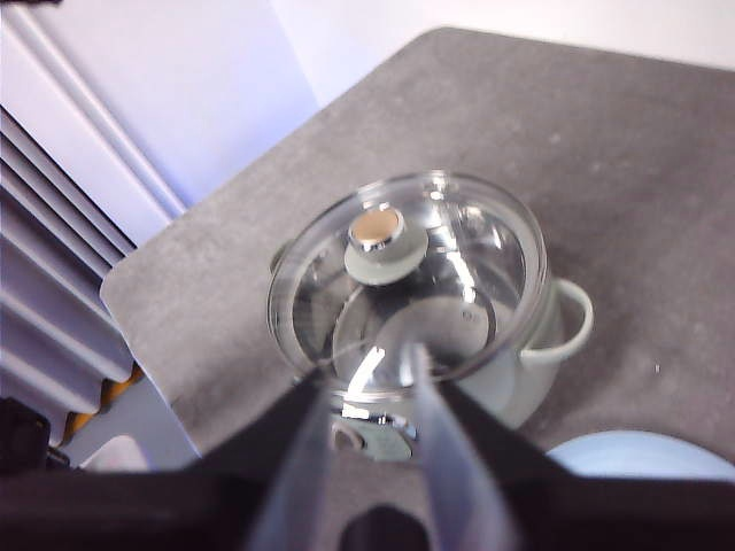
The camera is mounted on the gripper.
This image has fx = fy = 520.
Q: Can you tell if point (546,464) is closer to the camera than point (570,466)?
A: Yep
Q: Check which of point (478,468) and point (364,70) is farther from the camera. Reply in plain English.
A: Depth comparison of point (478,468) and point (364,70): the farther is point (364,70).
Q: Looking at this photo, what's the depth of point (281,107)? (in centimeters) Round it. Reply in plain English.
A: The distance between the lens and point (281,107) is 151 centimeters.
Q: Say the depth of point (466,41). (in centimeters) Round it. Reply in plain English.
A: Seen from the camera, point (466,41) lies at a depth of 91 centimeters.
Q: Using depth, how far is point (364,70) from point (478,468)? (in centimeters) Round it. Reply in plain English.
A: Measured point to point, point (364,70) and point (478,468) are 129 centimeters apart.
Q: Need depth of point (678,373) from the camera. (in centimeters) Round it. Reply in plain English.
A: The depth of point (678,373) is 44 centimeters.
